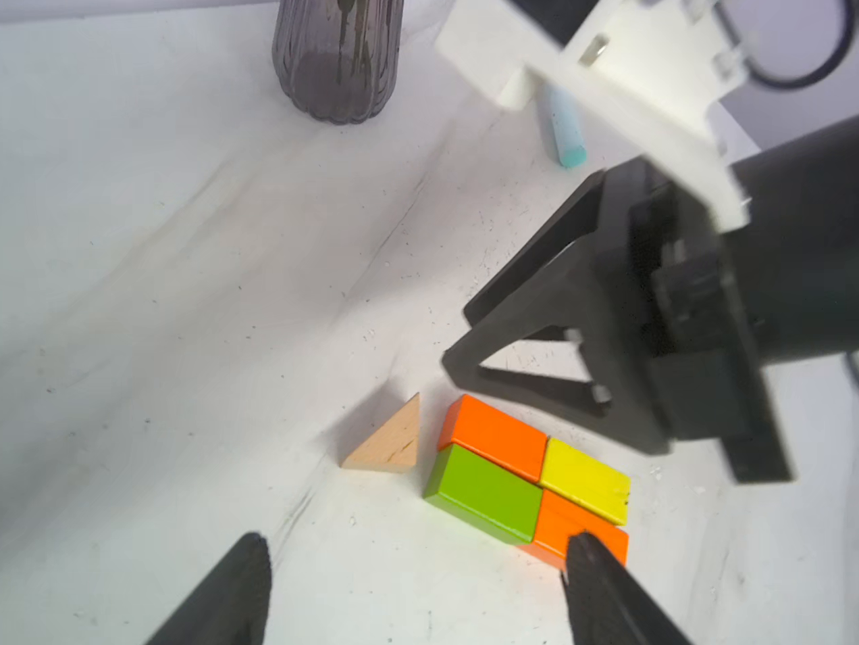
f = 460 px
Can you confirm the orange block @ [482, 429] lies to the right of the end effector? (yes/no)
yes

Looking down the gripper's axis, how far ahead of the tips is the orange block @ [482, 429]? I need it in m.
0.153 metres

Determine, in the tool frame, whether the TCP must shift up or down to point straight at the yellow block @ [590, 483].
down

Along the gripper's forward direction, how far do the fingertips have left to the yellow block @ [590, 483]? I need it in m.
0.143 metres

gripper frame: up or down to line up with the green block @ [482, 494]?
down

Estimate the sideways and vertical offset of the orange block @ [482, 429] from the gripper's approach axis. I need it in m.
right by 0.036 metres / down by 0.103 metres

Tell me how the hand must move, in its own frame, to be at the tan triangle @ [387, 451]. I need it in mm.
left by 20 millimetres / down by 99 millimetres / forward by 131 millimetres

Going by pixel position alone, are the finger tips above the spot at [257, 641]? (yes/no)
yes

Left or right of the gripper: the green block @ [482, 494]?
right

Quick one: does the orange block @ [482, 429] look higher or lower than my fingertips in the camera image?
higher

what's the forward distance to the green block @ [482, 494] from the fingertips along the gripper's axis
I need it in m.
0.124 metres

